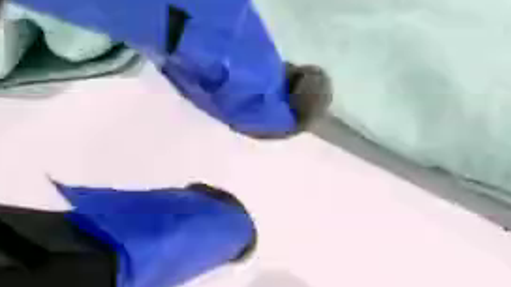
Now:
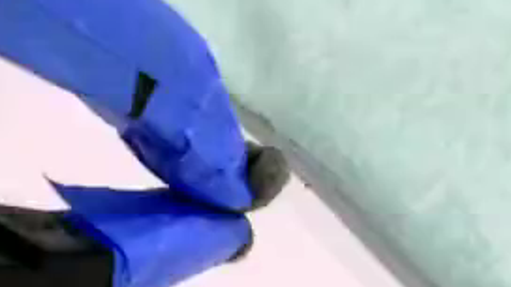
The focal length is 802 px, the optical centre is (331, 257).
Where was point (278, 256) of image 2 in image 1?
out of view
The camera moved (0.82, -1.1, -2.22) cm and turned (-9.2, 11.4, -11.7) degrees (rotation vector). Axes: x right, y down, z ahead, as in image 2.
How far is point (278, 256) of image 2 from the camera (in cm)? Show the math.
Same point in image 1: out of view, so can't triangulate
Depth by eye ≈ 17.2 cm
